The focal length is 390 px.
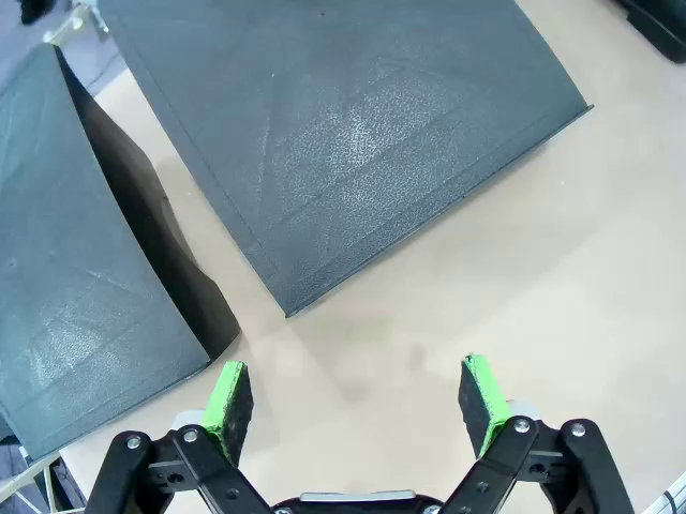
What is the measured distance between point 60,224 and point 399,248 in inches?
8.46

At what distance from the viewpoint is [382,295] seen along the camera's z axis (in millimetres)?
248

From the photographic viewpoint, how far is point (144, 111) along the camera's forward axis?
0.291 meters

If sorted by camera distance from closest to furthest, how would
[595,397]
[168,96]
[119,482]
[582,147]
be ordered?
1. [119,482]
2. [168,96]
3. [595,397]
4. [582,147]

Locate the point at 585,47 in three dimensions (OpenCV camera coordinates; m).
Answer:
(0.206, -0.179, 0.245)

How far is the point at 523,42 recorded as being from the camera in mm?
180

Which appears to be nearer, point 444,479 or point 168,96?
point 168,96

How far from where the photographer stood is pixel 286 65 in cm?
18.3

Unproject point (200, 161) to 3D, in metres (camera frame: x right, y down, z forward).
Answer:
(-0.073, -0.051, 0.187)

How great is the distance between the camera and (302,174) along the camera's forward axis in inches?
7.43

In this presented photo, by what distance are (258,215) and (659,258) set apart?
11.11 inches

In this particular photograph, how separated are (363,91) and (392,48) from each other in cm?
3.0

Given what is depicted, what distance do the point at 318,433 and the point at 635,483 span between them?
10.05 inches

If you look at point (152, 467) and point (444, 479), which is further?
point (444, 479)

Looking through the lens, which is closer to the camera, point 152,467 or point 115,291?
point 152,467

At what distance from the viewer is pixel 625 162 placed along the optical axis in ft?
0.761

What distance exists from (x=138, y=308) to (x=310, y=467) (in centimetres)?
15.5

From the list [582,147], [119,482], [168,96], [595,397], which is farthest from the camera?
[582,147]

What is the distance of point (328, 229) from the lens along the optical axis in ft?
0.628

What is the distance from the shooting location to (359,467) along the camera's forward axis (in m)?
0.237

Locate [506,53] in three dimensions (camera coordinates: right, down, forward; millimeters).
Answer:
(92, -116, 181)

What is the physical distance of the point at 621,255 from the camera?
0.742 ft

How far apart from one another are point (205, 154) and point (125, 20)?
10.9 centimetres
